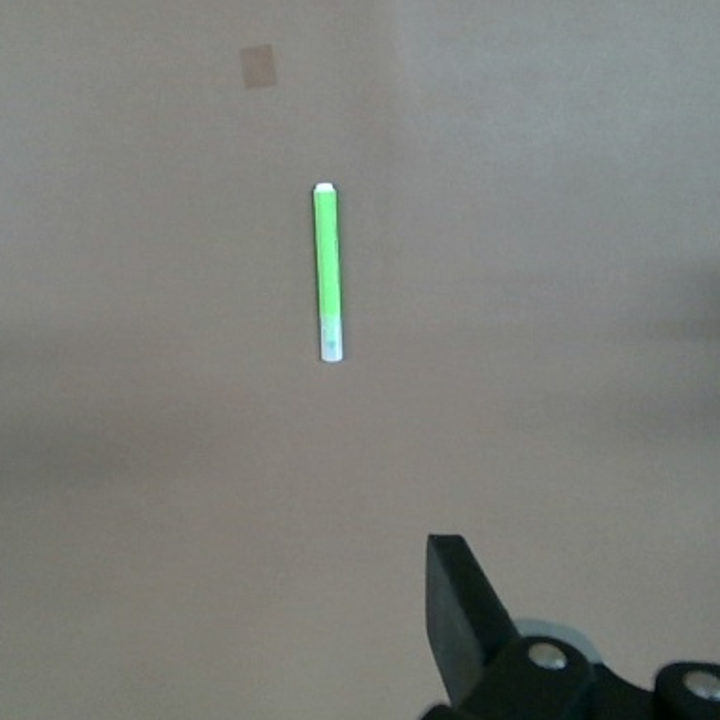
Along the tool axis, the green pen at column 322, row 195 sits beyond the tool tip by 38.4 centimeters.
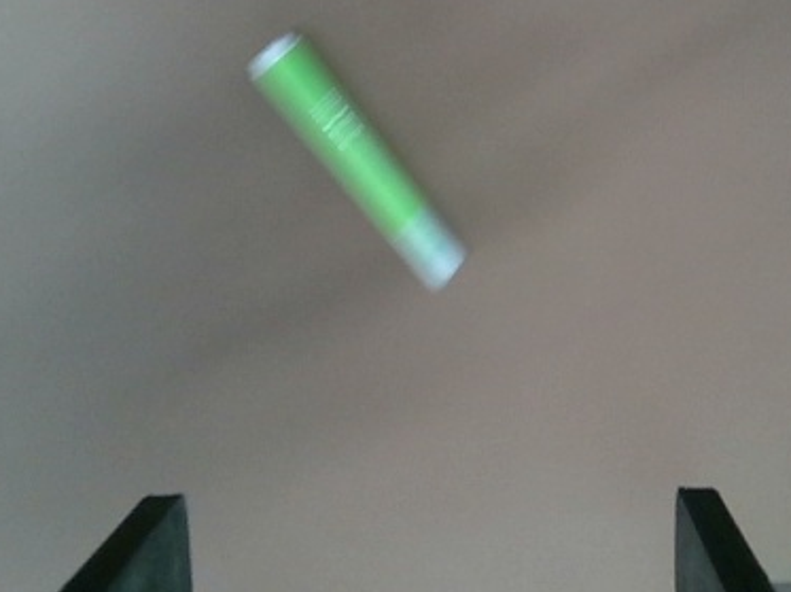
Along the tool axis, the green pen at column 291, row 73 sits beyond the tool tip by 18.9 centimeters.
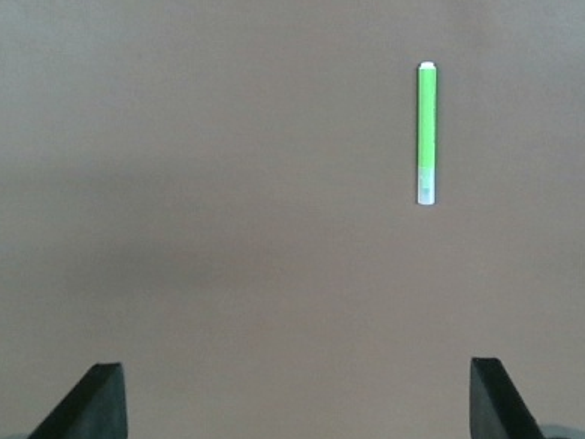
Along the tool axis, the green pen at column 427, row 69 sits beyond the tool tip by 38.1 centimeters.
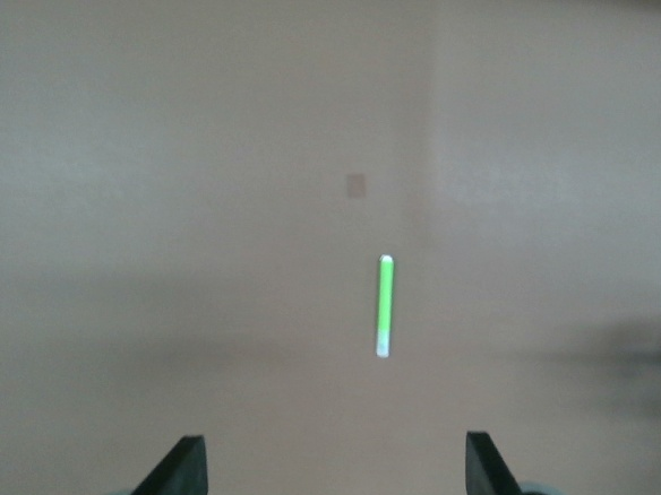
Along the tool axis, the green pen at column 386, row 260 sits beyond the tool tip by 41.1 centimeters.
